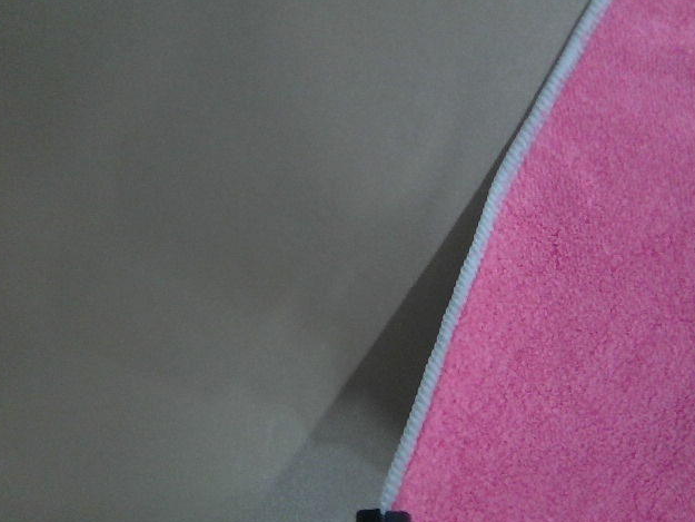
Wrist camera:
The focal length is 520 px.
Operator: Work out how far the point at [142, 286] is from the camera's viewpoint. Measure in millimeters. No need to be exact. Tell me briefly.
Robot: Depth: 185 mm.
Operator: How much distance separates the camera from the point at [672, 321]? Measure in millimeters. No need to be exact. Tell me briefly.
Robot: 209 mm from the camera.
Operator: Now find how far the point at [70, 499] is from the point at [217, 223]. Measure in millimeters. No need to be exact. Answer in a sentence.
Robot: The distance is about 116 mm.
Operator: Would you say the point at [217, 223] lies more than 80 mm from where the camera is?
Robot: Yes
Operator: Not the pixel distance, the real one: how far is the point at [301, 188] from the point at [142, 286]? Measure in millimeters. No need to be exact. Tell me briefly.
Robot: 67 mm
Operator: Estimate the real-world distance between the point at [43, 443] and the point at [672, 321]. Measure in millimeters. No need to be exact. Tell me briefly.
Robot: ~247 mm
Operator: Quick sanity check: the point at [43, 443] more than 100 mm out from the camera?
Robot: Yes
